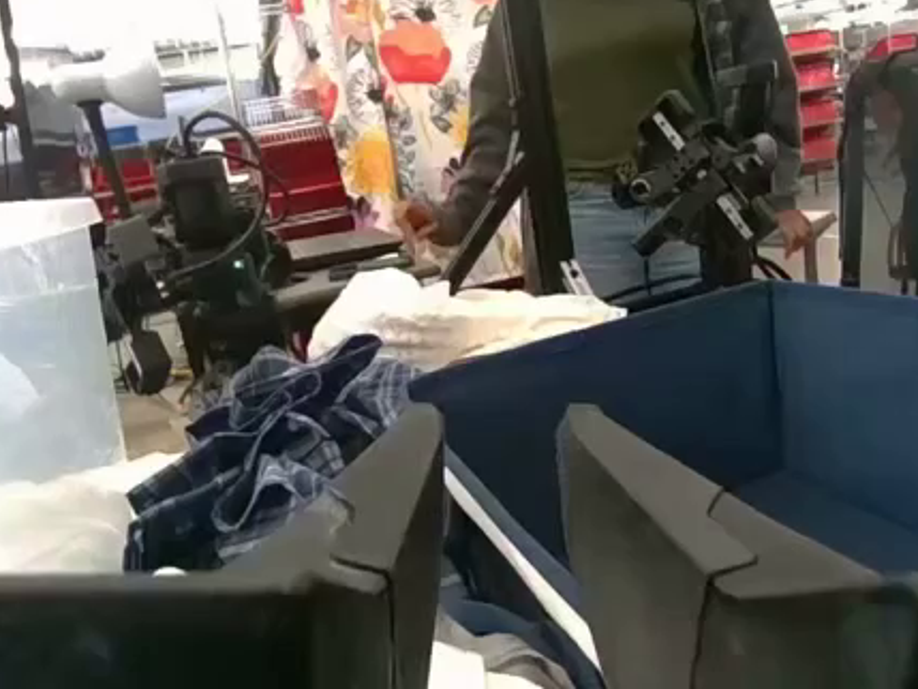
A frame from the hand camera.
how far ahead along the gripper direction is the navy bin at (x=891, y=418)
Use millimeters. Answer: 246
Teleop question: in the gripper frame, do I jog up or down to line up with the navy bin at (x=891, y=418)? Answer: down
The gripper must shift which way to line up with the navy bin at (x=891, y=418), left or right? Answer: right
